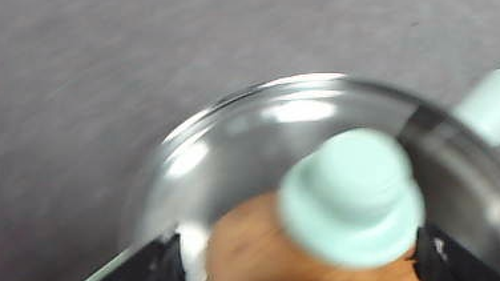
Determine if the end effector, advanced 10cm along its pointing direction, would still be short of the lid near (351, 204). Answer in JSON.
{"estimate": false}

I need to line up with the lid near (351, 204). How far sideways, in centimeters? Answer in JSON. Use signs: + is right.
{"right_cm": 1.5}

